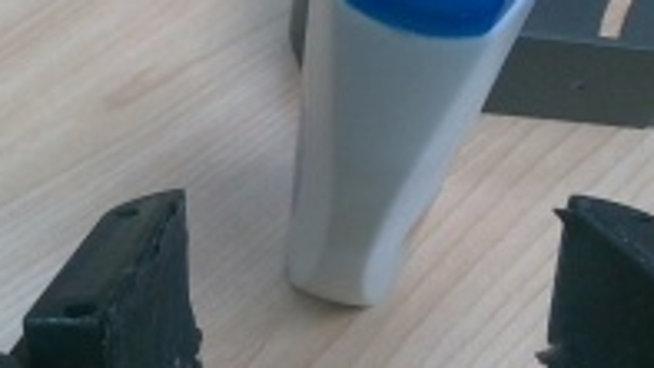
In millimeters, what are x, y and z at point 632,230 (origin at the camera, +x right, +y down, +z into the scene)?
(39, 6, 94)

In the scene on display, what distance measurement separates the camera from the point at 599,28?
0.860 feet

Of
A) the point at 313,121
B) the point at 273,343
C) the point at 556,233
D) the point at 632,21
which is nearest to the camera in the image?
the point at 313,121

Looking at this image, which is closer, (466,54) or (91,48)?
(466,54)

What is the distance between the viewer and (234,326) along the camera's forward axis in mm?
204

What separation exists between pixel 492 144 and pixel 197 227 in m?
0.099

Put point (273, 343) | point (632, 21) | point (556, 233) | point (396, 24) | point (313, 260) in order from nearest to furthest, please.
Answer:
point (396, 24)
point (313, 260)
point (273, 343)
point (556, 233)
point (632, 21)

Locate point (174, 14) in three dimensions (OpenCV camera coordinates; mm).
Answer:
(-53, -58, 252)

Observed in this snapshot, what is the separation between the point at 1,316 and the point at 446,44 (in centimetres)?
16.2

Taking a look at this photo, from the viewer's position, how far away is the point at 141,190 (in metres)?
0.221

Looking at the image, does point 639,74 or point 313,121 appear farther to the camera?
point 639,74

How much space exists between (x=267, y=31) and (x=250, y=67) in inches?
0.65

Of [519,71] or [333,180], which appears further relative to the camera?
[519,71]

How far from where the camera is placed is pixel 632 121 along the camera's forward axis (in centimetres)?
24.2

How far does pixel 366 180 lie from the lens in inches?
4.94

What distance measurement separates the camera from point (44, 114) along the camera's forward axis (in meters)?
0.230

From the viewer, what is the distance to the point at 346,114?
0.110 meters

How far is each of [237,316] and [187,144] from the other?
59mm

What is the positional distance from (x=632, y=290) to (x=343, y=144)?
50mm

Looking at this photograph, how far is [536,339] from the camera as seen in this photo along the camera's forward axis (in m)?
0.209

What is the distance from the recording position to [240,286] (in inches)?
8.26

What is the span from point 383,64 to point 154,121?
149mm

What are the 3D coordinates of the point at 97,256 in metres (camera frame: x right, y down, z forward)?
(-0.028, 0.009, 0.086)
